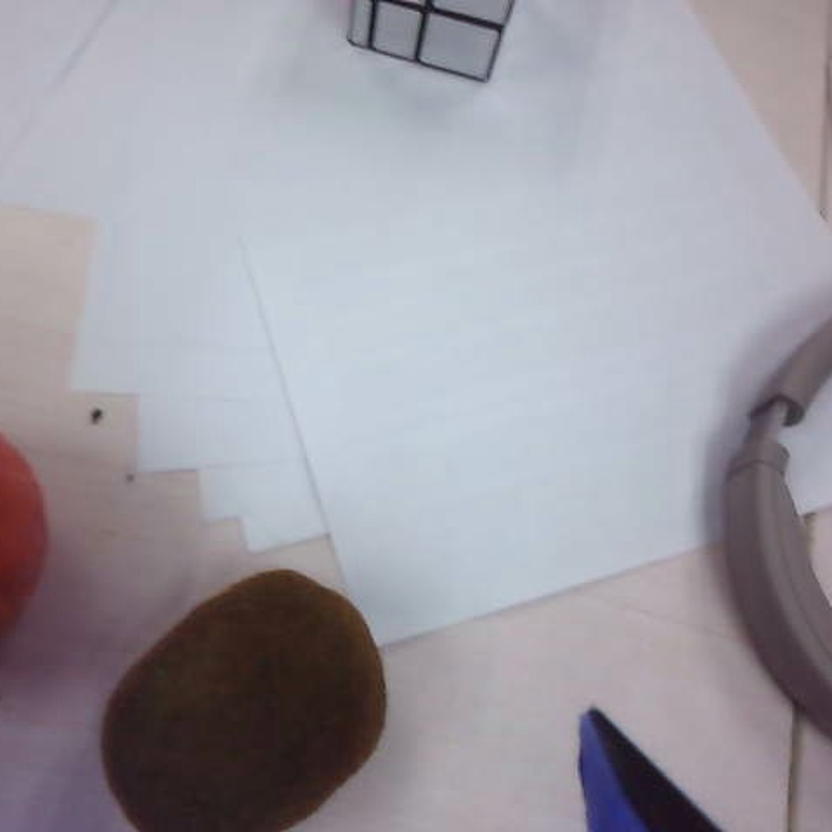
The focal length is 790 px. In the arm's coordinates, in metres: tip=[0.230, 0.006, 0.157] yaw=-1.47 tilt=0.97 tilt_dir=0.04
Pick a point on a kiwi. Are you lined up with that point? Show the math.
Kiwi: pixel (245, 702)
Spot straight below the gripper: (275, 737)
Error right in the picture ≈ -0.007 m
Error up in the picture ≈ 0.007 m
Picture right, in the arm's axes = (cos(yaw), sin(yaw)) = (cos(-1.47), sin(-1.47)) = (0.101, -0.995)
Picture up, in the arm's axes = (-sin(yaw), cos(yaw)) = (0.995, 0.101)
Move = error right × picture right + error up × picture up = -0.007 × (0.101, -0.995) + 0.007 × (0.995, 0.101) = (0.006, 0.008) m
New position = tip + move = (0.230, 0.006) + (0.006, 0.008) = (0.236, 0.014) m
Distance to move = √(0.006² + 0.008²) = 0.010 m
Lined up (within 0.02 m)? 0.010 < 0.02, so yes
